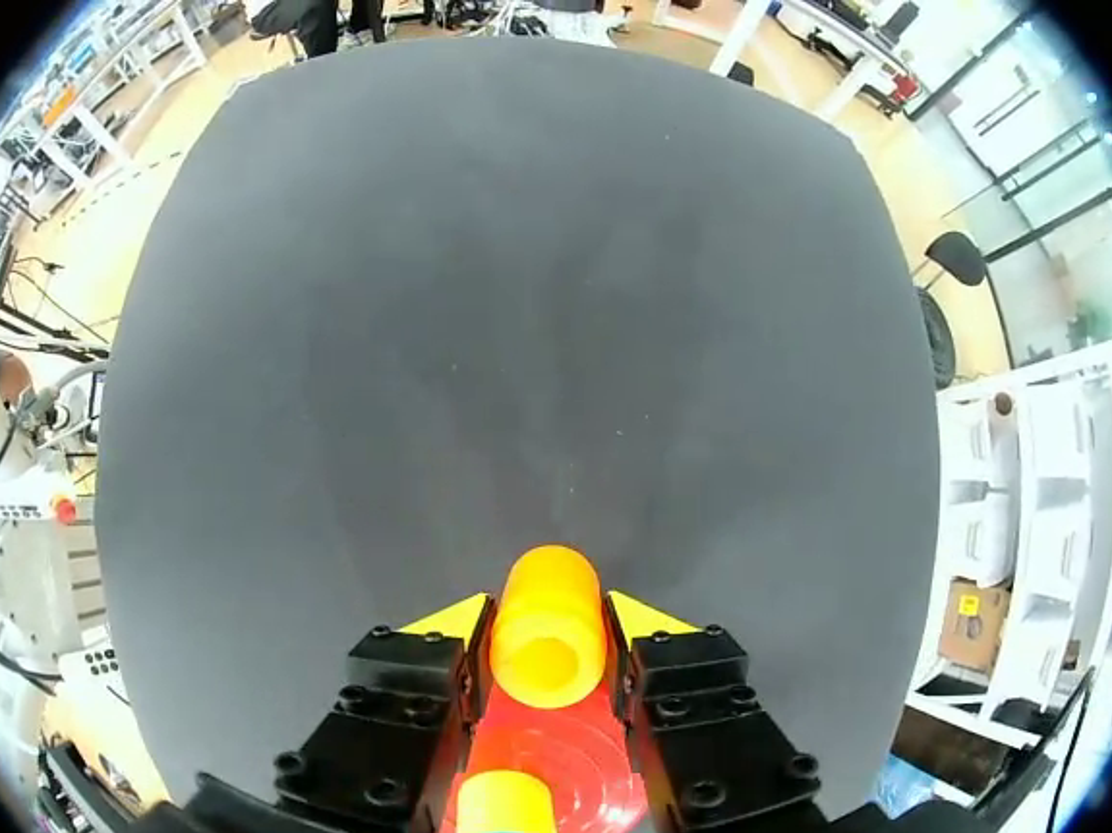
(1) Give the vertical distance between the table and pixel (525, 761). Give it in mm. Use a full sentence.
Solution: Measured up from the table, pixel (525, 761) is at 24 millimetres.
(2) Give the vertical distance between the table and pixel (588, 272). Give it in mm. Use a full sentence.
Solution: Relative to the table, the height of pixel (588, 272) is 0 millimetres.
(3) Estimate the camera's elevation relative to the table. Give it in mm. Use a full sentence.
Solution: The camera is 190 millimetres above the table.
